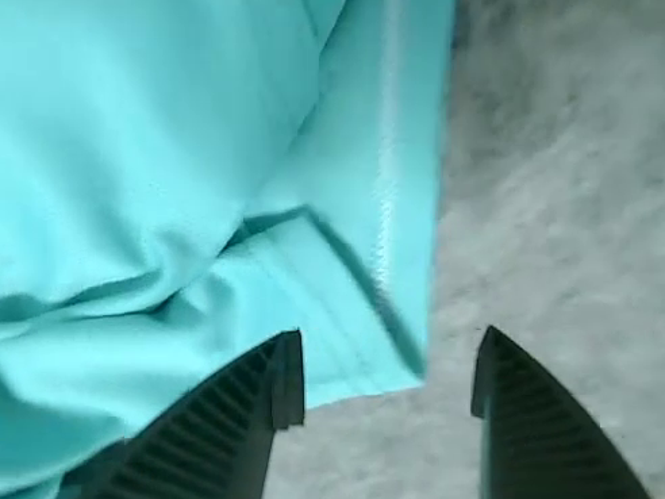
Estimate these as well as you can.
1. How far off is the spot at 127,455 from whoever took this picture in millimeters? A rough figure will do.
92
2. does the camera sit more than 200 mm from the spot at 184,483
No
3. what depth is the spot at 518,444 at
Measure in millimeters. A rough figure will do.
94
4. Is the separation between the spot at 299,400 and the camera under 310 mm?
Yes
